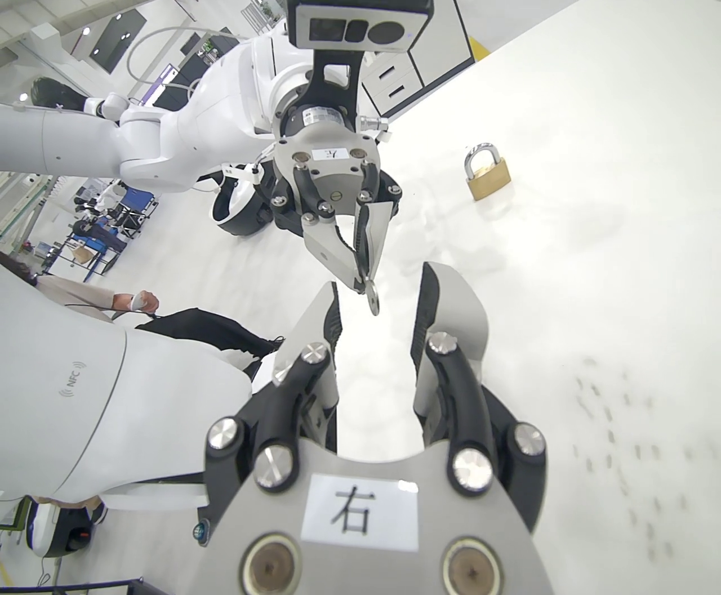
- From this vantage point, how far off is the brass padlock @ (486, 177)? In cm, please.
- approximately 29.8cm
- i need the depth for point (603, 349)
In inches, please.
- approximately 7.5in
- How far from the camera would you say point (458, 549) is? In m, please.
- approximately 0.046m
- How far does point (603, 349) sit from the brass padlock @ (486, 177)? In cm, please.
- approximately 20.2cm
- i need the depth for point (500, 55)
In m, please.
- approximately 0.428m
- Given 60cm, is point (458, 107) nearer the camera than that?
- yes
